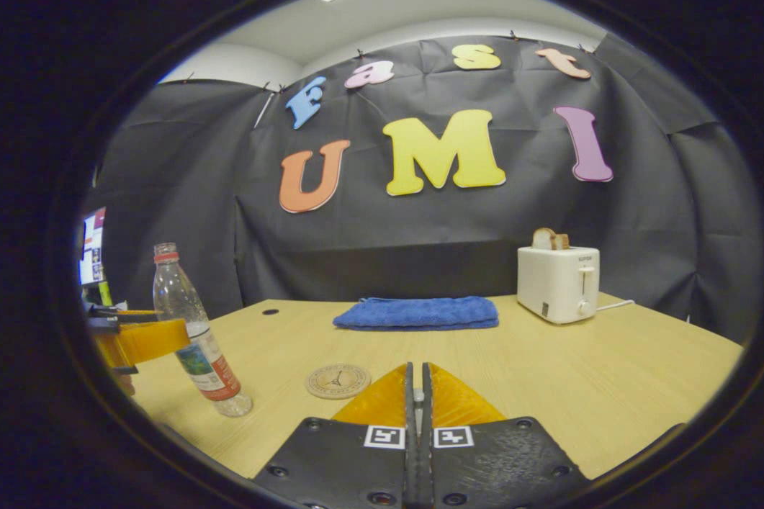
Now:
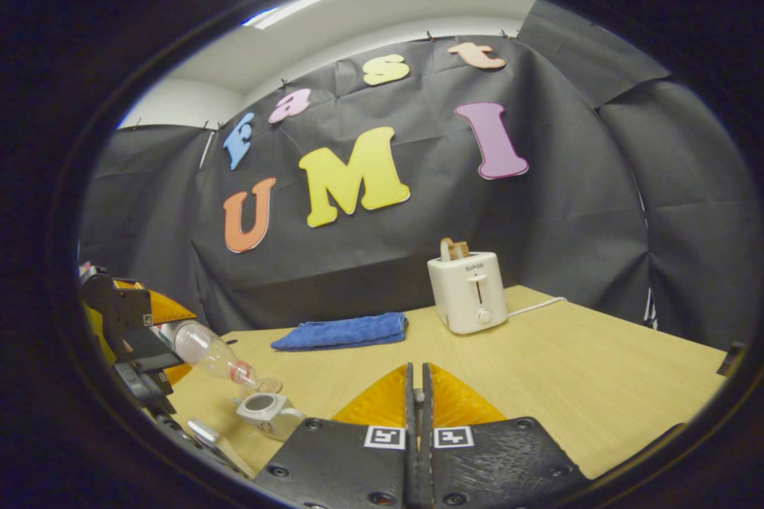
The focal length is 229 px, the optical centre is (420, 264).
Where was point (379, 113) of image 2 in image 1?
[473, 96]
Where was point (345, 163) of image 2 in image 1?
[438, 136]
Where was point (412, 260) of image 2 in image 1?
[500, 246]
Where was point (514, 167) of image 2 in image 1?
[602, 173]
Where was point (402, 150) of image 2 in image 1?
[498, 135]
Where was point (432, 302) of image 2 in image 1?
[513, 291]
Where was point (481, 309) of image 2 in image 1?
[582, 300]
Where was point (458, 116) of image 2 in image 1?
[555, 115]
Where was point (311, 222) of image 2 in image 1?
[391, 190]
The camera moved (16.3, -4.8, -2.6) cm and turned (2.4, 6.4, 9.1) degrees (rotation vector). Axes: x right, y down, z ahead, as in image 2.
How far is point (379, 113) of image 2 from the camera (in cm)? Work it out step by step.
Same point in image 1: (473, 96)
Lens distortion: too large to triangulate
Estimated depth ≈ 65.1 cm
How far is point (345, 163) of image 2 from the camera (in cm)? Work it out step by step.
Same point in image 1: (438, 136)
Lens distortion: too large to triangulate
Estimated depth ≈ 67.2 cm
